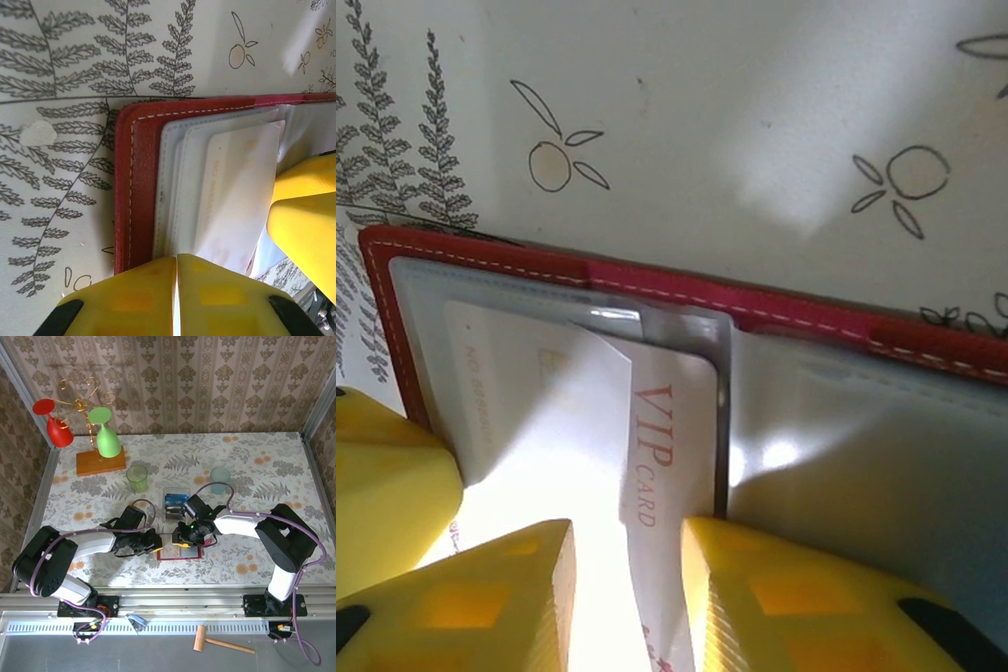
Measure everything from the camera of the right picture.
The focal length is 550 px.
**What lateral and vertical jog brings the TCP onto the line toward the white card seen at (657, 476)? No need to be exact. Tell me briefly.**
0cm right and 1cm up.

